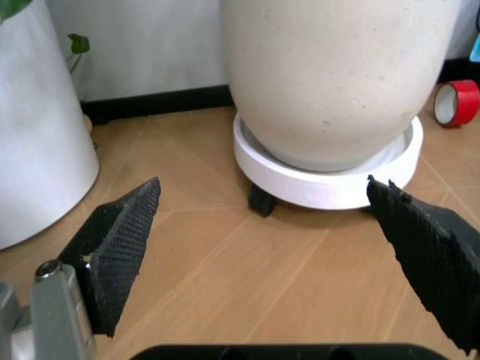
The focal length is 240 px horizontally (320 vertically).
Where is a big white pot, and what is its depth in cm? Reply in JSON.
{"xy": [329, 75], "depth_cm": 32.7}
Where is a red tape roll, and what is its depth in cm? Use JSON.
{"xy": [454, 101], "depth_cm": 62.9}
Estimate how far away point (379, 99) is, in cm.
34.2
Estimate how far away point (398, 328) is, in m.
0.342
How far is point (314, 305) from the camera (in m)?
0.376
